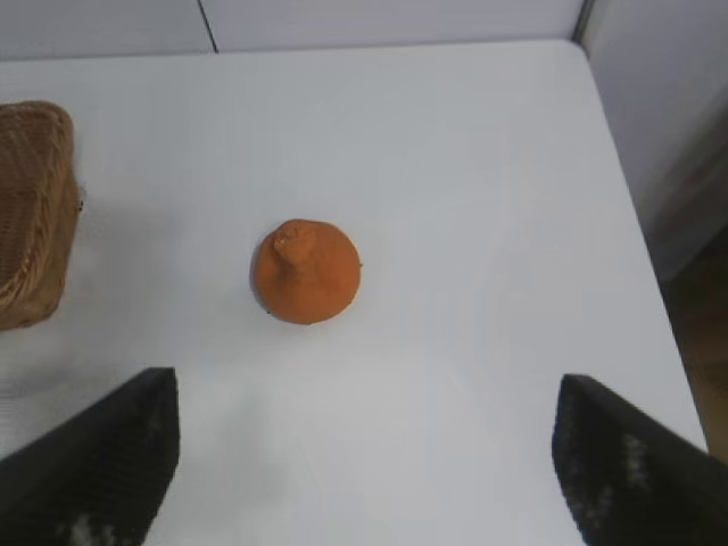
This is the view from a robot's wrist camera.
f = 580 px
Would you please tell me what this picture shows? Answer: A round orange object with a small bump sits on a white table, with part of a brown woven basket at the left edge and two dark gripper fingers at the bottom.
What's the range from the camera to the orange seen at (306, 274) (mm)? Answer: It's 403 mm away.
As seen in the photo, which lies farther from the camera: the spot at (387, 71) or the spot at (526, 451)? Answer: The farther one is the spot at (387, 71).
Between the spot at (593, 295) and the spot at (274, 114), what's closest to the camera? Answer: The spot at (593, 295), I think.
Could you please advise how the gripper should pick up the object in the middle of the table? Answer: Please open the jaws wide enough to fit around its rounded sides, then close them gently so it isn't squashed or rolled away.
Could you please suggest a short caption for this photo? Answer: Round orange object on a white table
